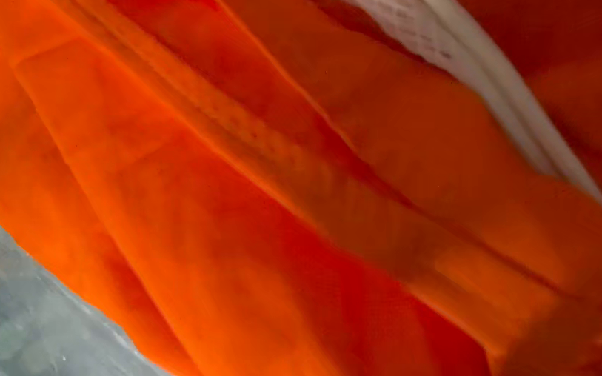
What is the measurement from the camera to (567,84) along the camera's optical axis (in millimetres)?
96

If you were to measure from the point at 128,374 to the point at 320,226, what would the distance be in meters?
0.298

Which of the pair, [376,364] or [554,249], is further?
[376,364]

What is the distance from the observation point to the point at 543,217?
0.302ft

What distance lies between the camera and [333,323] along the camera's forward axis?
13.1 centimetres

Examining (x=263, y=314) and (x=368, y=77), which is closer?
(x=368, y=77)

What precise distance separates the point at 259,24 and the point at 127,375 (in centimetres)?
31.4

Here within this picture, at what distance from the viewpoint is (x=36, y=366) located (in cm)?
51.5

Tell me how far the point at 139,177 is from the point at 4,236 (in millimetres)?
322

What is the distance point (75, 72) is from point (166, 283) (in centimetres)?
8.8

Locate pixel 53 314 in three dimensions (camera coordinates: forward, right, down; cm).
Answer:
(42.4, -19.1, 9.0)

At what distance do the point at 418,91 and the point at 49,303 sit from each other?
0.394 metres

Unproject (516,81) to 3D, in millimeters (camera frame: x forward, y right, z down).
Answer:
(95, 44, -20)

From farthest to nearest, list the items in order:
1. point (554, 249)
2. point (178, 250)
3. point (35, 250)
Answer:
point (35, 250), point (178, 250), point (554, 249)

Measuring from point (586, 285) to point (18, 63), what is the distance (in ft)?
0.708

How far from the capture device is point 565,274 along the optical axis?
0.089 m

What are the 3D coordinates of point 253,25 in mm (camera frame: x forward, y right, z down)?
(116, -11, -37)

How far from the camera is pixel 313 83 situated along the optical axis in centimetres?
11.1

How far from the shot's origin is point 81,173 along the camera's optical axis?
179 mm

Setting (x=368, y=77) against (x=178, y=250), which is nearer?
(x=368, y=77)

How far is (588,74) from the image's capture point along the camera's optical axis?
93 mm

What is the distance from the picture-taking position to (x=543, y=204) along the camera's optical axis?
0.304 ft

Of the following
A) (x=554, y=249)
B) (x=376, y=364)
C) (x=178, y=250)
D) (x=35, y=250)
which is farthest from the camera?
(x=35, y=250)
